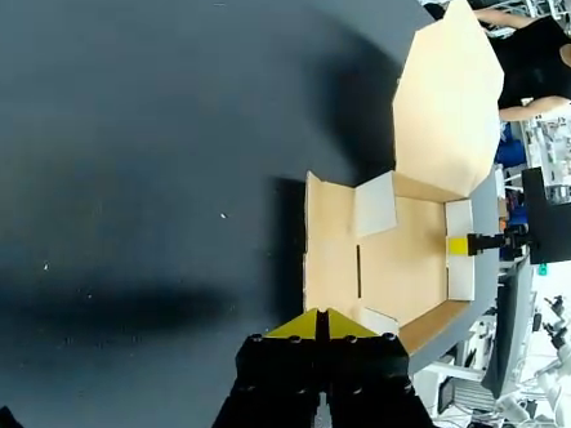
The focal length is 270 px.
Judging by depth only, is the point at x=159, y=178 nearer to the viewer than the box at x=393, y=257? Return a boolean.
True
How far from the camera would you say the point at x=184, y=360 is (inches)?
5.0 in
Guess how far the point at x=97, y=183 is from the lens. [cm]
11.2 cm
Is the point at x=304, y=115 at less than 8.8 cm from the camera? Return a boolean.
False
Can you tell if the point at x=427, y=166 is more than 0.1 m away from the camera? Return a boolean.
True
